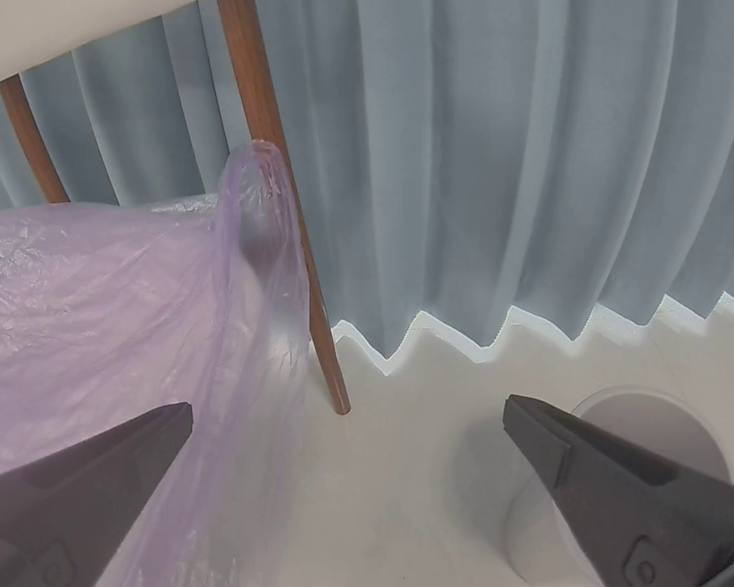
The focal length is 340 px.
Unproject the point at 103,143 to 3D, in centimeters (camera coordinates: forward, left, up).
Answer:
(37.3, 38.6, 20.8)

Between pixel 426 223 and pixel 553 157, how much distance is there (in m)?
0.24

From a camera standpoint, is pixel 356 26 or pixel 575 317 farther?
pixel 575 317

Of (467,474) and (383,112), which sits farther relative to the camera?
(467,474)

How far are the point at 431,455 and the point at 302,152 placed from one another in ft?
1.67

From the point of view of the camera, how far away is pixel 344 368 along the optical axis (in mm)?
665

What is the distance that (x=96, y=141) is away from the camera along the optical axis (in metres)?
0.39

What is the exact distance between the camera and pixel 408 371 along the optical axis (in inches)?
25.68

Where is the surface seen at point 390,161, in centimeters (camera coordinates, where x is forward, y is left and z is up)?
(39.5, -3.1, 16.1)

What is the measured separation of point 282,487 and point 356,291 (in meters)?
0.35

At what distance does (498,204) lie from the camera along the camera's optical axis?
45.6 centimetres

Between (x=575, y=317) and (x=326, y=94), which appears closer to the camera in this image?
(x=326, y=94)

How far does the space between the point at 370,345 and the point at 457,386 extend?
0.616ft

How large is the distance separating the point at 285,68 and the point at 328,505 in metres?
0.62

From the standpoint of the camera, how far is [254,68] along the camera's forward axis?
0.20 metres

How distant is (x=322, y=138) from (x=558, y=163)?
375mm

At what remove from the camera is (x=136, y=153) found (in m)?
0.41

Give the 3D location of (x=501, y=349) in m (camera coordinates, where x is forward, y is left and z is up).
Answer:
(0.674, -0.274, -0.118)

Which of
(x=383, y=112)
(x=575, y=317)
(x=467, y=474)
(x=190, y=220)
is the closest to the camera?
(x=190, y=220)

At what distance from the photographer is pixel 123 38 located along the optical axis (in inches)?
11.13

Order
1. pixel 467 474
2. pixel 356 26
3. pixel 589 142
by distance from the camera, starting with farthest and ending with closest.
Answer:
pixel 467 474 → pixel 589 142 → pixel 356 26

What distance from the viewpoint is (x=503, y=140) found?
1.303ft

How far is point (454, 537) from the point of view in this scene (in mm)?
438
